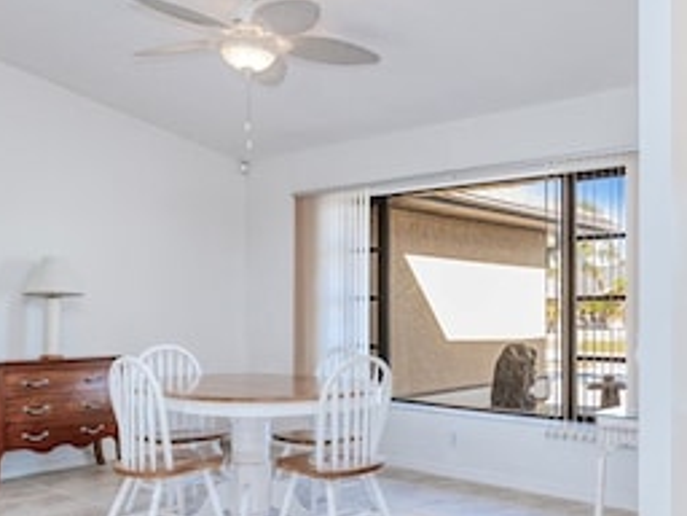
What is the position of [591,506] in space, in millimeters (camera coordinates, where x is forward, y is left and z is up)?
(4156, -1428, -1420)

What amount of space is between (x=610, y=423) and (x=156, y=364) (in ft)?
8.69

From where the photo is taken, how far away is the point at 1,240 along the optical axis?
5.56m

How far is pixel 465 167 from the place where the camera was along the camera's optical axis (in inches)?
197

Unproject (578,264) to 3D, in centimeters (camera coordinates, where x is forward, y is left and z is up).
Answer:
(460, -148, -4)

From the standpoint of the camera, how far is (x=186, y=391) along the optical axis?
12.7ft

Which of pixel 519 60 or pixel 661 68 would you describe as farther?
pixel 519 60

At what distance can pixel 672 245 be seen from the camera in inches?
97.3

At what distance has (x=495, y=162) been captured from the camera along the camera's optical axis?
4822 mm

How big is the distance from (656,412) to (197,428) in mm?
3745

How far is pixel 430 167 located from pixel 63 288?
2496 millimetres

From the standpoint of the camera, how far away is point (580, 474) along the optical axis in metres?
4.34

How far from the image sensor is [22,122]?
569 cm

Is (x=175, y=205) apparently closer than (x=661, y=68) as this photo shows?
No

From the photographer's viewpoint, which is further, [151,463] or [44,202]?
[44,202]

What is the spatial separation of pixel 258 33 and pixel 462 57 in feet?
4.42

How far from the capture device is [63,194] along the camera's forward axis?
5.84 metres

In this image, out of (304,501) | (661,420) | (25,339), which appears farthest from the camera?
(25,339)

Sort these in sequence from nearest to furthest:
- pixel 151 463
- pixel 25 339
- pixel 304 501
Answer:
pixel 151 463, pixel 304 501, pixel 25 339

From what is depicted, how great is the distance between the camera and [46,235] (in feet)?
18.9

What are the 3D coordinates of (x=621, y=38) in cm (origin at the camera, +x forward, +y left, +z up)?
(374, -142, 111)

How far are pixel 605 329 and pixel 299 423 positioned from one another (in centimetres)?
269

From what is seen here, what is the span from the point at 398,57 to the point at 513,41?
2.35ft
